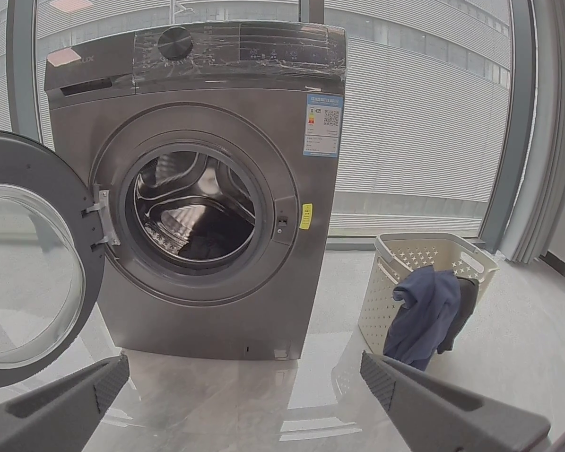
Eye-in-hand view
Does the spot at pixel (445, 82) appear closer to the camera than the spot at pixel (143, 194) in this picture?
no
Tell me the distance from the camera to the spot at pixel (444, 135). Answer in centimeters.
131.4 centimetres
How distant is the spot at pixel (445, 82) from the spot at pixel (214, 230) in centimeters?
149.4 centimetres
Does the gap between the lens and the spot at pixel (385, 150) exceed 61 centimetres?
yes
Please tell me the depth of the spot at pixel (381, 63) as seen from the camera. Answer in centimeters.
110.4 centimetres
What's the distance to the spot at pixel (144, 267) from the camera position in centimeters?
51.3 centimetres
